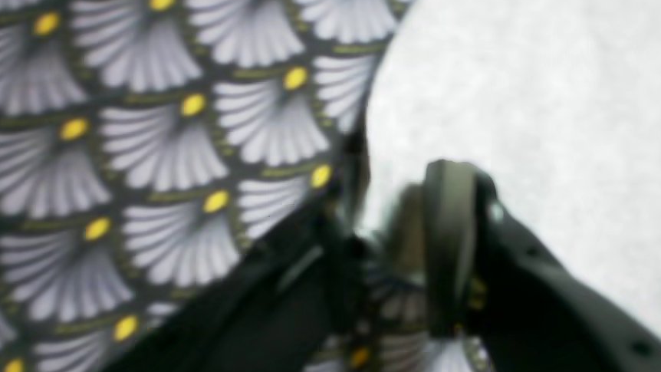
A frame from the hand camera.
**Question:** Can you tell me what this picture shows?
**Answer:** A blurry close-up of dark gripper fingers at the edge of a pale grey cloth, which lies on a dark surface patterned with white fans and yellow dots.

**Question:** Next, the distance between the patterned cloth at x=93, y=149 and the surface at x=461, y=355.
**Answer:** They're about 11.0 centimeters apart.

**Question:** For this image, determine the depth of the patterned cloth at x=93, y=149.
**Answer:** Approximately 11.3 centimeters.

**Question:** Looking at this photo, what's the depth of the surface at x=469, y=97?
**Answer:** Estimated at 11.7 centimeters.

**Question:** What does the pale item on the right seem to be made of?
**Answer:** Soft fabric

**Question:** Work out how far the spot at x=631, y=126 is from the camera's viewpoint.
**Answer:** 11.7 centimeters, roughly.

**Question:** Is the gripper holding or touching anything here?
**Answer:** Its fingers are at the edge of the light grey cloth and seem to be touching it, though the blur makes it hard to tell whether they have a grip.

